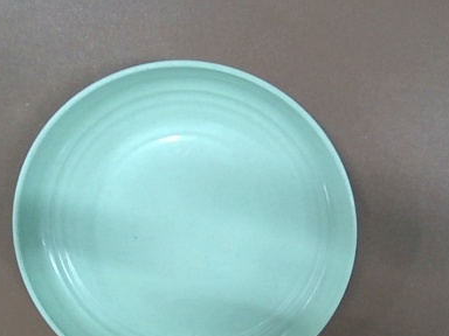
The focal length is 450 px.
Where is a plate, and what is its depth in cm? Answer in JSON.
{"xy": [184, 219], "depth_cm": 28.3}
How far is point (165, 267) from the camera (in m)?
0.290
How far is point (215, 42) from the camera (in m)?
0.259
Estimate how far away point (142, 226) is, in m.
0.283
